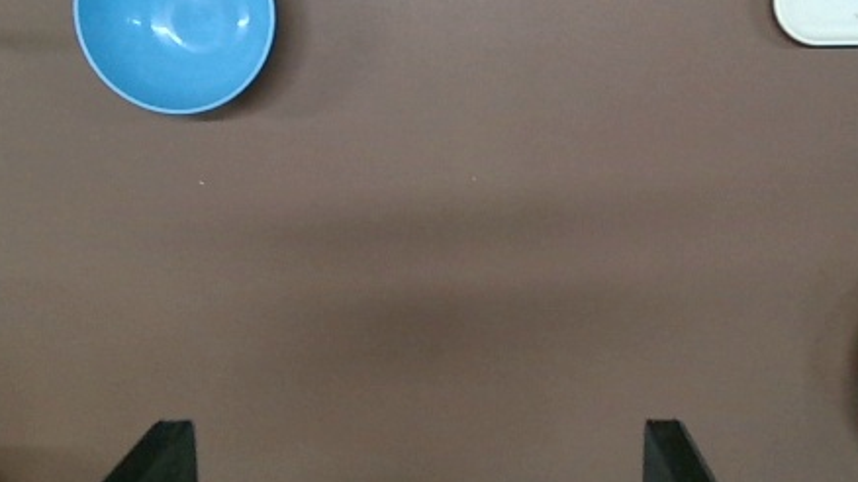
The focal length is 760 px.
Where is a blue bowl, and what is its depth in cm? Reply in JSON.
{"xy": [175, 14], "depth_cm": 54.1}
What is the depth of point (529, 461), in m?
0.60
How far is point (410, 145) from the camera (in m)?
0.57
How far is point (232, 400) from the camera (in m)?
0.59
